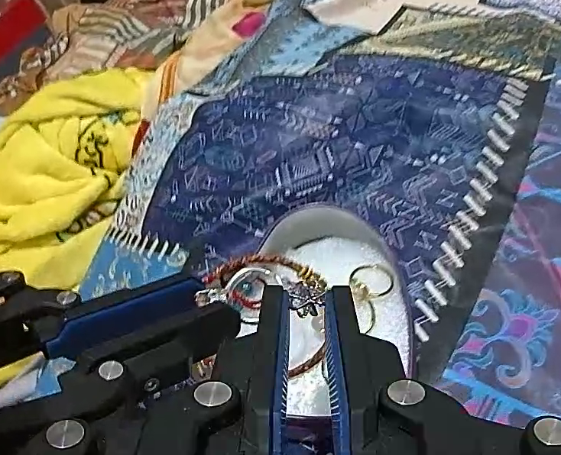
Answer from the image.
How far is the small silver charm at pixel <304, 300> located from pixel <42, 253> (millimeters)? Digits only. 310
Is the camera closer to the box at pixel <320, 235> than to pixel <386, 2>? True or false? true
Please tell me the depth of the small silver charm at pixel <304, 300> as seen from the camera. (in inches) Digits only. 7.5
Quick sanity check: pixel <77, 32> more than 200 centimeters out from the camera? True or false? false
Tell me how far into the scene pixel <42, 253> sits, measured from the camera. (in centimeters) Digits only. 39.8
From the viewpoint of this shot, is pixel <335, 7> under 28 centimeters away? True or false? false
